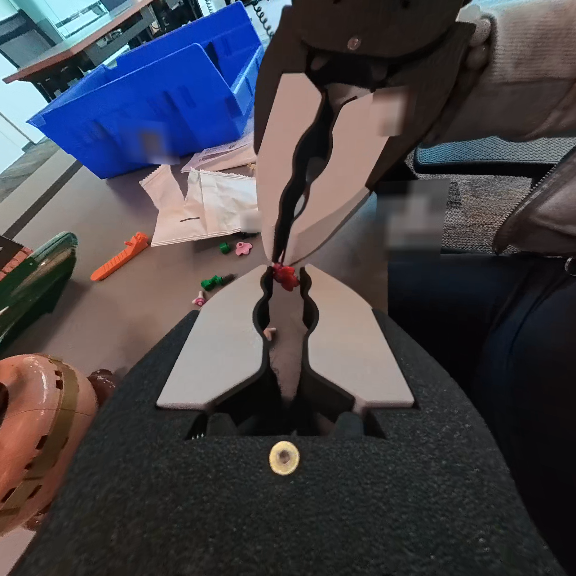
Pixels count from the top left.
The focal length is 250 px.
Could you check if the orange brick separator at (119, 258) is closer to the camera than 15 centimetres?
[A] Yes [B] No
[B]
How far does the spot at pixel (320, 258) lie from the point of view of this shot?
[A] 11.5 centimetres [B] 20.1 centimetres
[B]
What is the depth value of the spot at pixel (462, 353)?
[A] 25.5 centimetres [B] 12.4 centimetres [C] 6.0 centimetres [D] 52.5 centimetres
[A]
From where the camera is, is the spot at pixel (19, 36) the more distant one compared to the spot at pixel (322, 173)?
[A] Yes [B] No
[A]
Can you tell how far the spot at pixel (137, 197) is from the camera?
[A] 34.9 centimetres [B] 8.5 centimetres [C] 13.6 centimetres [D] 21.8 centimetres
[A]
am i right that the spot at pixel (296, 324) is further from camera than the spot at pixel (336, 1)
[A] Yes [B] No
[A]
